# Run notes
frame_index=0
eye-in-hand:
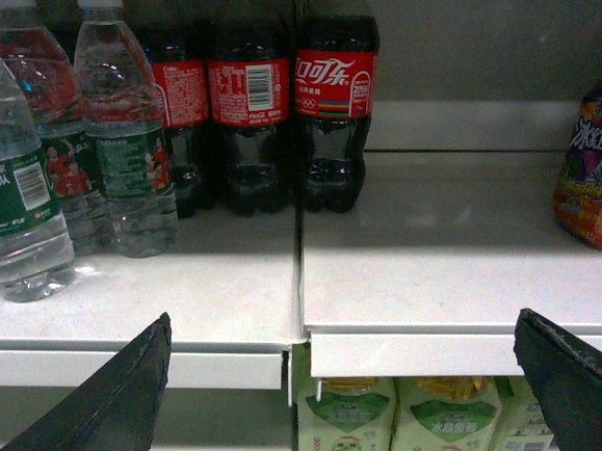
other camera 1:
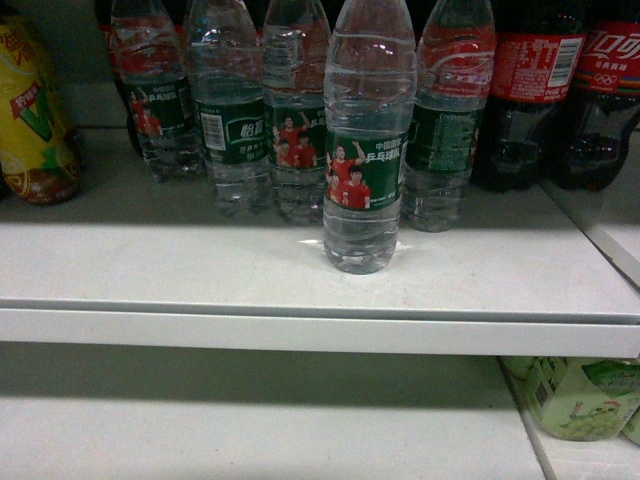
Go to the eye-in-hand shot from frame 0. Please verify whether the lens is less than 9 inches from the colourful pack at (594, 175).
No.

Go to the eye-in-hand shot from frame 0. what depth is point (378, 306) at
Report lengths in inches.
12.4 inches.

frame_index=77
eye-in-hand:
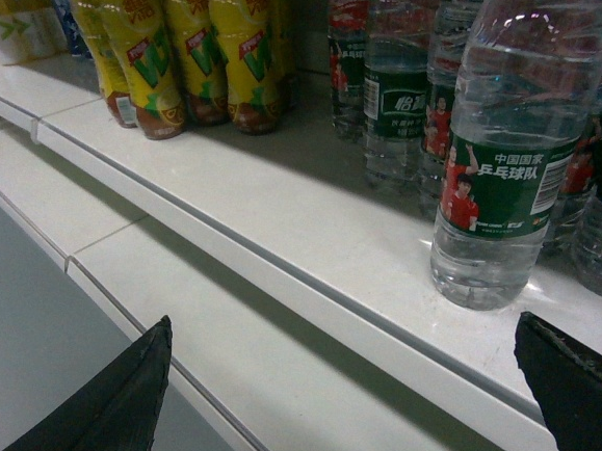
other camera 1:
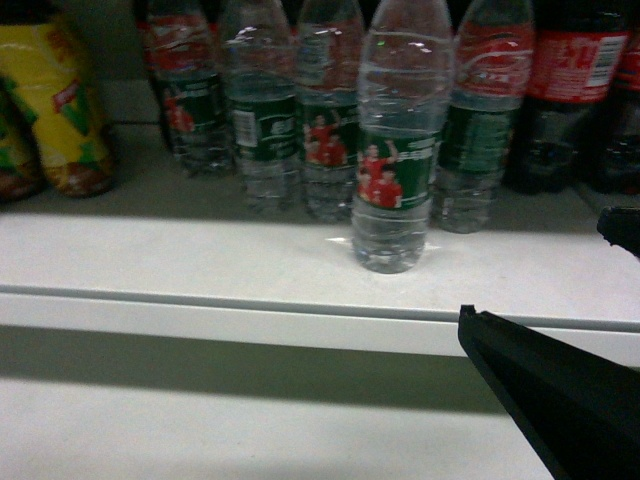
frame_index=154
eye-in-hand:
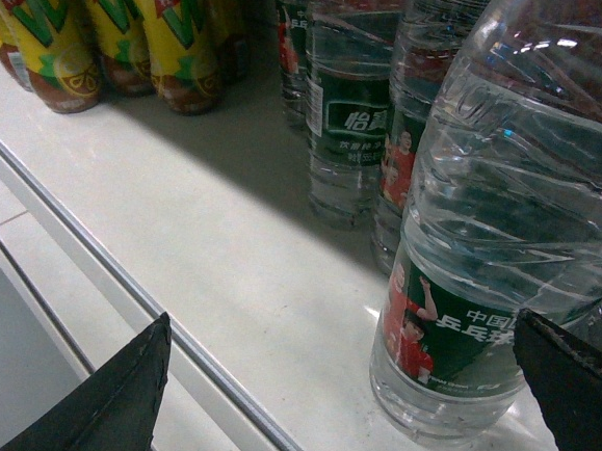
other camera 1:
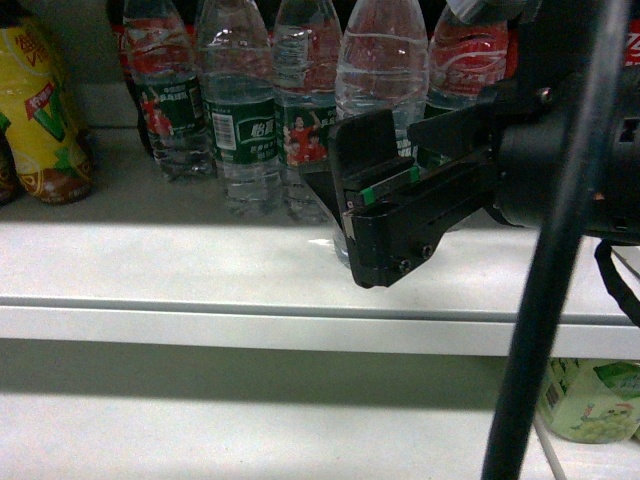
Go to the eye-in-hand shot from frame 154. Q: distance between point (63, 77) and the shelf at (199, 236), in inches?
9.1 inches.

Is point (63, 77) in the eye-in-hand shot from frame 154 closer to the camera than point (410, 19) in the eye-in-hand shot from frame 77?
No.

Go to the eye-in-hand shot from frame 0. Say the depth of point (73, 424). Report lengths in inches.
2.5 inches.

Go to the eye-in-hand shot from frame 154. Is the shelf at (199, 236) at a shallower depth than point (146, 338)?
No.

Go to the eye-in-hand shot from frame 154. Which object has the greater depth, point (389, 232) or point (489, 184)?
Point (389, 232).

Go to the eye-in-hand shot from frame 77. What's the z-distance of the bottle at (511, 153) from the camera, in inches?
8.1 inches.

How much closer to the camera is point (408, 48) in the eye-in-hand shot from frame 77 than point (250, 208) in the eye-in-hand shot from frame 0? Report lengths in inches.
5.7 inches.

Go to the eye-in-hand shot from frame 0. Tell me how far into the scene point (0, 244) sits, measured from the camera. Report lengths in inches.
11.8 inches.

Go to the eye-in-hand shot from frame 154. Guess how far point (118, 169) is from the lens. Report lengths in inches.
14.1 inches.

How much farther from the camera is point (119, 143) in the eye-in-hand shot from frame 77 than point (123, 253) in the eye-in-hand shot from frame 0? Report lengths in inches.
6.1 inches.

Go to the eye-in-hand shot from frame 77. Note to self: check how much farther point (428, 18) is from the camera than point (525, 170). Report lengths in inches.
3.4 inches.

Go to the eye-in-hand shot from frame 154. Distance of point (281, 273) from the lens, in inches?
10.9 inches.

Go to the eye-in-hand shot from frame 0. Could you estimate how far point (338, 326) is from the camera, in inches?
11.6 inches.

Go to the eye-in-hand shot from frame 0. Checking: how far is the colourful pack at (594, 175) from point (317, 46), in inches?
10.9 inches.

